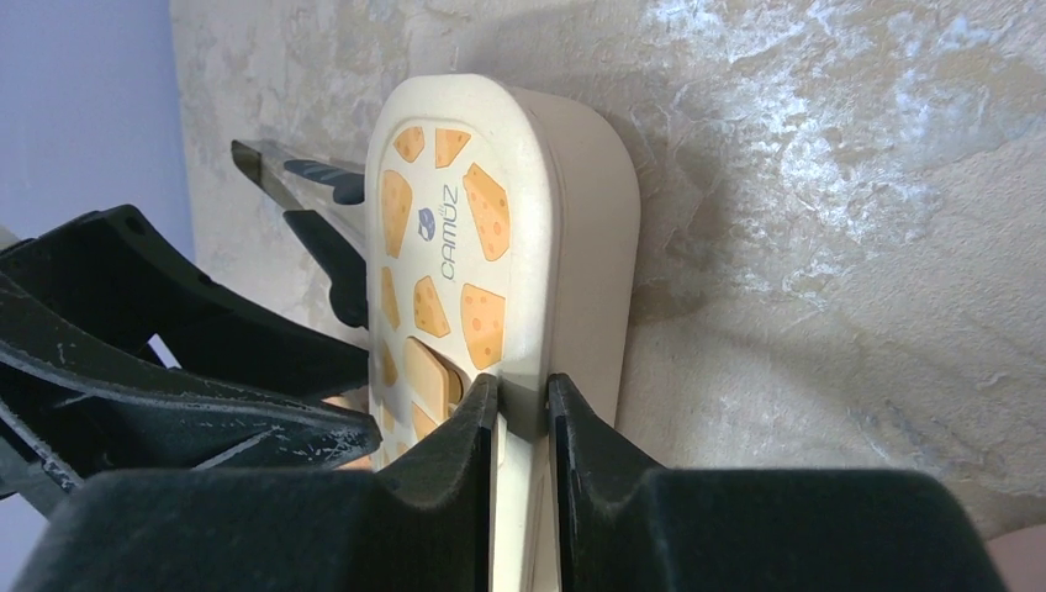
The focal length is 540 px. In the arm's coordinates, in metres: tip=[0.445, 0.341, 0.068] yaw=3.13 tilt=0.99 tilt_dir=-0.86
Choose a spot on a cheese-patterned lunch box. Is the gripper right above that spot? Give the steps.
Cheese-patterned lunch box: pixel (502, 191)
Spot straight below the gripper: (604, 374)
Gap right in the picture ≈ 0.001 m
Gap up in the picture ≈ 0.055 m
Picture right, in the arm's axes = (cos(yaw), sin(yaw)) = (cos(3.13), sin(3.13)) = (-1.000, 0.012)
Picture up, in the arm's axes = (-sin(yaw), cos(yaw)) = (-0.012, -1.000)
Move = gap right × picture right + gap up × picture up = 0.001 × (-1.000, 0.012) + 0.055 × (-0.012, -1.000) = (-0.002, -0.055) m
Target = tip + move = (0.445, 0.341) + (-0.002, -0.055) = (0.443, 0.286) m
Distance to move = √((-0.002)² + (-0.055)²) = 0.055 m
Lined up (within 0.02 m)? 0.055 ≥ 0.02, so no
